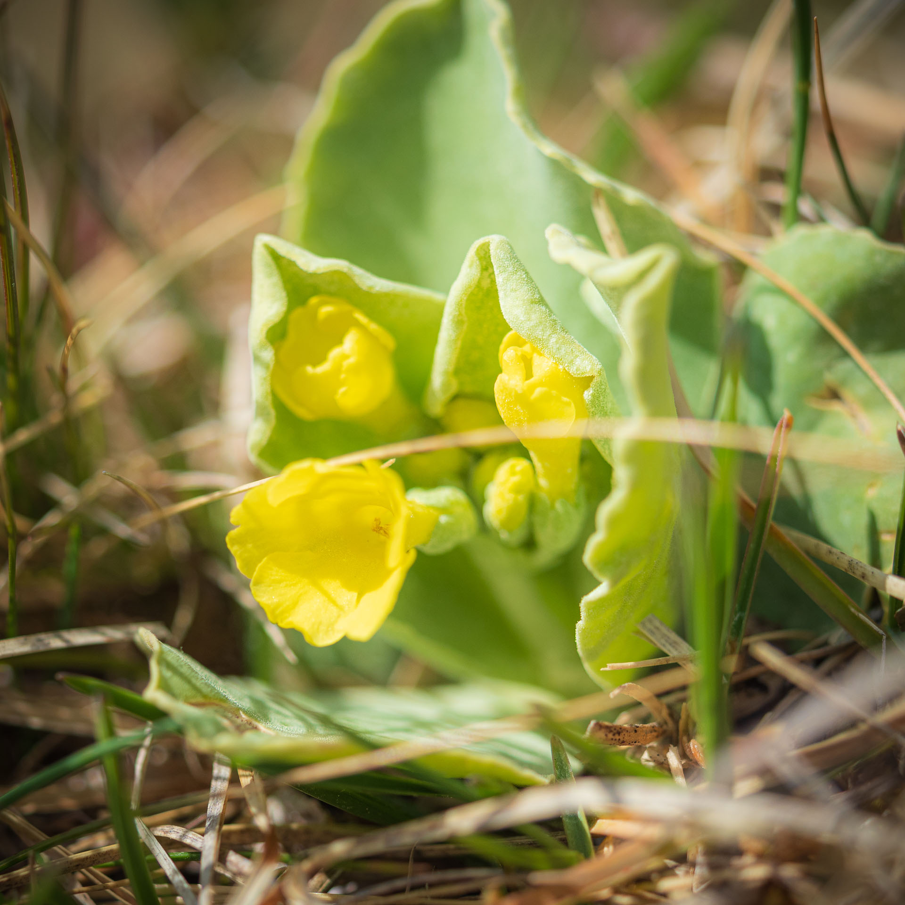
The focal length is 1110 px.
1. Could you check which is nearer to the camera, the green grass blade at pixel 758,533 or the point at 323,234?
the green grass blade at pixel 758,533
2. Please report the distance between the lens and the large green leaf at pixel 633,467.
about 9 cm
3. What's the camera depth reading for the cluster of yellow flowers?
about 11 cm
